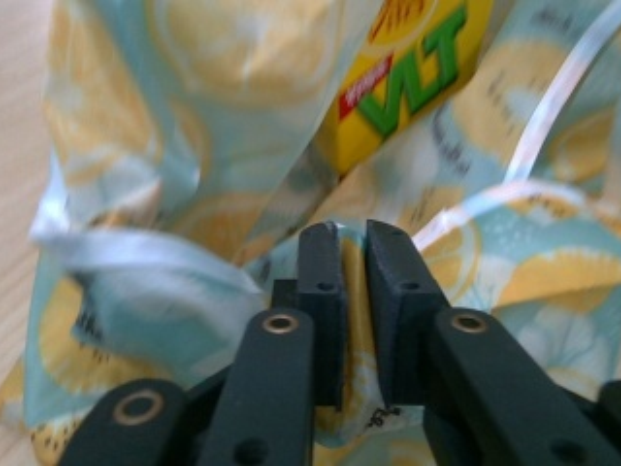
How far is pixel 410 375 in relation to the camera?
0.075 meters

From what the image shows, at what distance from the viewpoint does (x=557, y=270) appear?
9.9 centimetres

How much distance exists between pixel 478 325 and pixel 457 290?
3.4 cm

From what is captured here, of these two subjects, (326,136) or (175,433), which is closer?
(175,433)

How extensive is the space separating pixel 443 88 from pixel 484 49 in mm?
20

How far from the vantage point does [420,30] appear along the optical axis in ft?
0.483

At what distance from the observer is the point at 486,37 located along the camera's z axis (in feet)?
0.530

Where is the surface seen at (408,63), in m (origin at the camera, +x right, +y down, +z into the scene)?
(0.036, -0.063, 0.156)

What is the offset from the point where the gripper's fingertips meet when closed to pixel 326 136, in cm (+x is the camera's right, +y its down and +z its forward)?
(-0.2, -4.7, 5.8)

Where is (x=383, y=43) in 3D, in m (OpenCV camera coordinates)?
(0.025, -0.066, 0.146)

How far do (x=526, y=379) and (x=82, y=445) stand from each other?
0.054 m

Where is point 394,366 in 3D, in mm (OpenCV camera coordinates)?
(15, 24, 76)

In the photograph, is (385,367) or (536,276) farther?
(536,276)

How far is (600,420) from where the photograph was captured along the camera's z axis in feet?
0.177

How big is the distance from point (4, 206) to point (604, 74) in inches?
10.91

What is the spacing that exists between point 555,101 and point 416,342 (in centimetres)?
9.3

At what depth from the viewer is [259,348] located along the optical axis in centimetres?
6.2

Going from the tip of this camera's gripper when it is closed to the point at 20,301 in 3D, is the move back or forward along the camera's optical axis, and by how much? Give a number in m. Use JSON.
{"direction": "forward", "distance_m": 0.078}

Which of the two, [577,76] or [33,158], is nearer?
[577,76]

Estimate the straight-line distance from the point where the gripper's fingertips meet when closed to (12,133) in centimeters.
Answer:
25.5

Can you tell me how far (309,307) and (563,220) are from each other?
0.072m

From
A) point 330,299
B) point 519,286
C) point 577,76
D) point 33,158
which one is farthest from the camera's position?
point 33,158

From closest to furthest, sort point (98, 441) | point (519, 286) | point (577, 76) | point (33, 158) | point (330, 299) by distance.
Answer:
point (98, 441)
point (330, 299)
point (519, 286)
point (577, 76)
point (33, 158)

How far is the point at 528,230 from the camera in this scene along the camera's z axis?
0.104 meters

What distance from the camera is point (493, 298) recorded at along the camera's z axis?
3.88 inches

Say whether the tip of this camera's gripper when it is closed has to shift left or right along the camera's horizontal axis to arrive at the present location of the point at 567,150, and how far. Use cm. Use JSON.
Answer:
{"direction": "right", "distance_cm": 7.4}

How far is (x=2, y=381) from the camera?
170 mm
